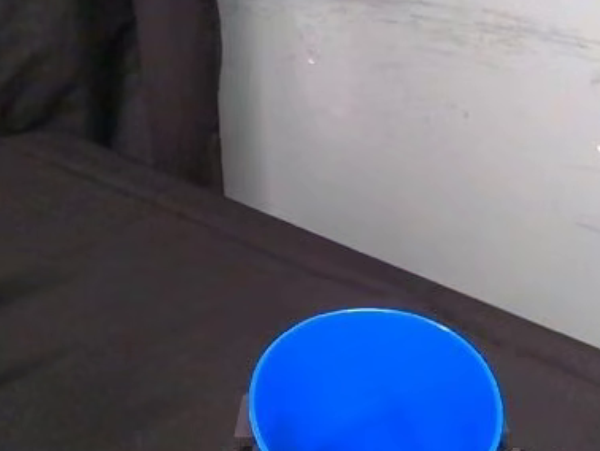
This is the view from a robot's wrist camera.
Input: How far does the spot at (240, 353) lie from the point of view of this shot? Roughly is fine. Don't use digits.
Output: Forty-two centimetres
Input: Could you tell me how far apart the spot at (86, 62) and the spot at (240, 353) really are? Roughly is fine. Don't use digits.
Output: Fifty-four centimetres
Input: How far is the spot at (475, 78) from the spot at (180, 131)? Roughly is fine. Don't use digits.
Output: Forty centimetres
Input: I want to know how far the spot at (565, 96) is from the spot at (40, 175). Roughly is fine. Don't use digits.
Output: Fifty-seven centimetres
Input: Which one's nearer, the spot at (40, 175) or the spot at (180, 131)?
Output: The spot at (40, 175)
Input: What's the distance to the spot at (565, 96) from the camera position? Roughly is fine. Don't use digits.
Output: Sixty-three centimetres
